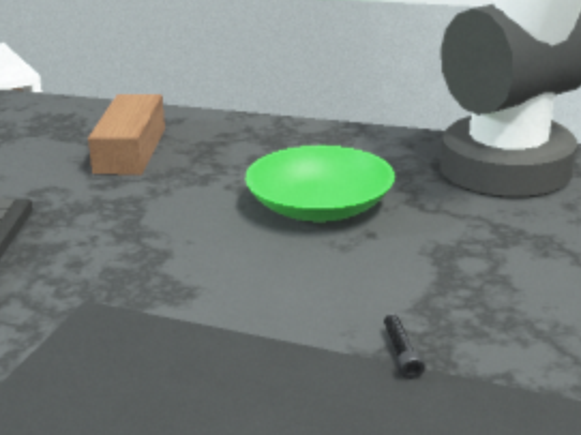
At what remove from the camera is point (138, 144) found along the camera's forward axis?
0.81 metres

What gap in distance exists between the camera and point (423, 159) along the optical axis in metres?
0.85

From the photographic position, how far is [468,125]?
0.82 m

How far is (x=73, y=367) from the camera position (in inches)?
22.57

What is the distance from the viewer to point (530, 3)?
712 mm

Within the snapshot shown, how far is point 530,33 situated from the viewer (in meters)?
0.73
